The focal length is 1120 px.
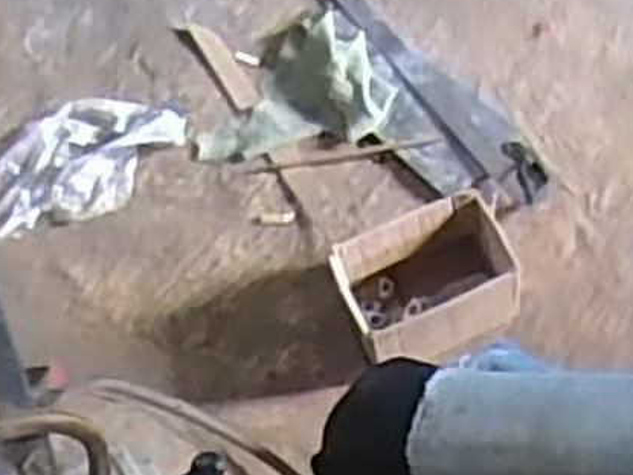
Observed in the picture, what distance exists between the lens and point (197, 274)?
1.18m

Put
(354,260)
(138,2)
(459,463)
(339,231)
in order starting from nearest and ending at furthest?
(459,463), (354,260), (339,231), (138,2)

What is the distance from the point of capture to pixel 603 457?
568 millimetres

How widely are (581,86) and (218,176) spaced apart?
1.384 feet

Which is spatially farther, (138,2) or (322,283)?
(138,2)

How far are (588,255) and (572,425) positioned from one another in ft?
1.88

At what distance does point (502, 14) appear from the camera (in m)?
1.32

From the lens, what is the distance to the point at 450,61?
1.28 meters

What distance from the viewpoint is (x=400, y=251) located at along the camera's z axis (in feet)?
3.55

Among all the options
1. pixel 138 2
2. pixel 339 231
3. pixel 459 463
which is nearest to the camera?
pixel 459 463

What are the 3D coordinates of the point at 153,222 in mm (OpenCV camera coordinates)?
(-168, -16, 1217)

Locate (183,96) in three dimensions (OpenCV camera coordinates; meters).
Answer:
(-0.144, -0.155, 1.281)

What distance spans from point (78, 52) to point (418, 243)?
500mm

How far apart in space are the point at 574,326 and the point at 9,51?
0.73 m

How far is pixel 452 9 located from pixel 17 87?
507 millimetres

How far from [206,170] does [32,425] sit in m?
0.80

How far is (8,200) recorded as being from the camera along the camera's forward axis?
124.4cm

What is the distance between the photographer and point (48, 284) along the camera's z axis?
46.79 inches

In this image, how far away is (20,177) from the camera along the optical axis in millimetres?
1253

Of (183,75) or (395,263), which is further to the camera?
(183,75)

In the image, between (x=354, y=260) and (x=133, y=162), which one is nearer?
(x=354, y=260)

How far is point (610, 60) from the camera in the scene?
4.146ft

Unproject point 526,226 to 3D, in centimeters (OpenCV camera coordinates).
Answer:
(22.1, -1.1, 116.5)
